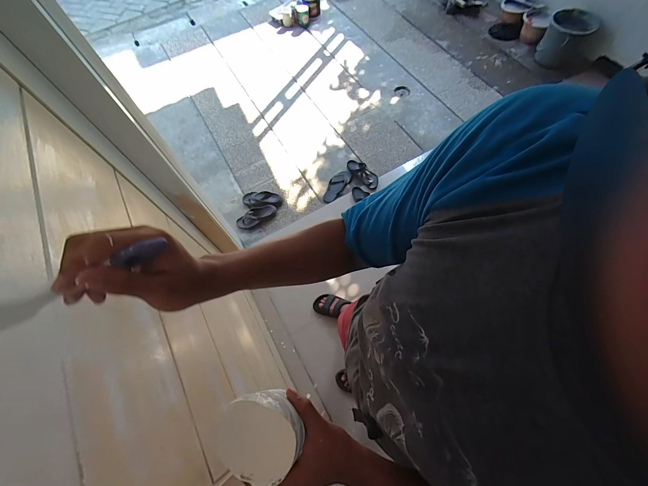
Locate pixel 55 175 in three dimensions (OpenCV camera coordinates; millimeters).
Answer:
(-420, -105, 453)

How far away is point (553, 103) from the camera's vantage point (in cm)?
20.6

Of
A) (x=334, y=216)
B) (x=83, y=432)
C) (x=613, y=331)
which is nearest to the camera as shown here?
(x=613, y=331)

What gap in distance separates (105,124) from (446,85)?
2510mm

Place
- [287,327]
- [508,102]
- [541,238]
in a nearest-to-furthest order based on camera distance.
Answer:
1. [541,238]
2. [508,102]
3. [287,327]

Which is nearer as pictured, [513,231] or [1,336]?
[513,231]

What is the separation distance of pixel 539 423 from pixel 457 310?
0.079m

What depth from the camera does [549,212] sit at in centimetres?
18.5

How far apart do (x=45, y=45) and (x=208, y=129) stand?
1888 millimetres

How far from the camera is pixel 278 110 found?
7.719ft

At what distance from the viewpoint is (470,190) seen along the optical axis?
0.232 metres

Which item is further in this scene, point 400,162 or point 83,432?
point 400,162

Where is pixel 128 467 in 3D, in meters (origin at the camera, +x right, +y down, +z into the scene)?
(-0.207, 0.238, 0.307)

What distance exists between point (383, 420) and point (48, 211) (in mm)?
518

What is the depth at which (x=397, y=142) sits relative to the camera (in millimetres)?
2140

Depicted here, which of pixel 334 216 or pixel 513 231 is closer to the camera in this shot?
pixel 513 231

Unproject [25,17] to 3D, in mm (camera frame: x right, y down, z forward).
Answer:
(-529, -399, 513)

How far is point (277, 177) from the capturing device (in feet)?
6.711

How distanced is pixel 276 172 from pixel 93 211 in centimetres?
163.1

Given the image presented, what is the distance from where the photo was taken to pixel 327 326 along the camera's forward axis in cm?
159.0

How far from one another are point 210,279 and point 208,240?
3.276 ft

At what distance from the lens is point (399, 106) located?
2304 mm

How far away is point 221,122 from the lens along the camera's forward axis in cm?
233.9
